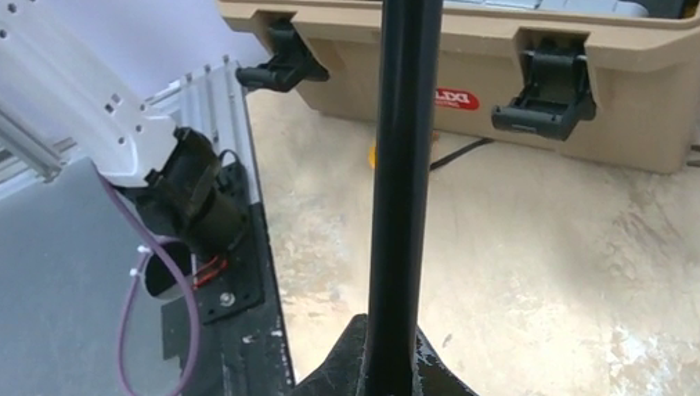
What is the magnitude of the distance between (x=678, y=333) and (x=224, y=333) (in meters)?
0.402

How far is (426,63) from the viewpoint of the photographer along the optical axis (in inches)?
3.24

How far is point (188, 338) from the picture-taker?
0.601m

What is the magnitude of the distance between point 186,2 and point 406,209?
30.72 inches

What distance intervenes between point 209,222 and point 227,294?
0.074 metres

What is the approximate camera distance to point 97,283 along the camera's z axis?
70.2cm

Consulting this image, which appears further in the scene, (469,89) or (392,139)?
(469,89)

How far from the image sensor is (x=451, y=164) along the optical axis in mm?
598

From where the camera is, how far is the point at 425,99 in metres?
0.084

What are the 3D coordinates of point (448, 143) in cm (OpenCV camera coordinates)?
(10.1, -5.4, 61.1)

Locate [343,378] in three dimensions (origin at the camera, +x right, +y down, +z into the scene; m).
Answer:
(-0.001, 0.033, 0.107)

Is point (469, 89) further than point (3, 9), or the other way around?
point (469, 89)

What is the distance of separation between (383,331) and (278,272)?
0.522 m

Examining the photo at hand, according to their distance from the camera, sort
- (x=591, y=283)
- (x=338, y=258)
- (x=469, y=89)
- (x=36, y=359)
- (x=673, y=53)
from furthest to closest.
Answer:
(x=36, y=359), (x=338, y=258), (x=469, y=89), (x=591, y=283), (x=673, y=53)

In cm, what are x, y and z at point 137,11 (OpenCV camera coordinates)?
(-26.4, -23.0, 79.5)

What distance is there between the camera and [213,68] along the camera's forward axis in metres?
0.862

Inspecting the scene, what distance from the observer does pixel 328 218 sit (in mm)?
624

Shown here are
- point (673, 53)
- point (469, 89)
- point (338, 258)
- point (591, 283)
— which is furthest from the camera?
point (338, 258)

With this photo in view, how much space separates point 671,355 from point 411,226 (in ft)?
1.327

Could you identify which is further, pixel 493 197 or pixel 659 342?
pixel 493 197

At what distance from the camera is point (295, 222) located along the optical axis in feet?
2.100

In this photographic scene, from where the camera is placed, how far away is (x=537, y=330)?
463mm

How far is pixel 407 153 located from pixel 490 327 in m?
0.424
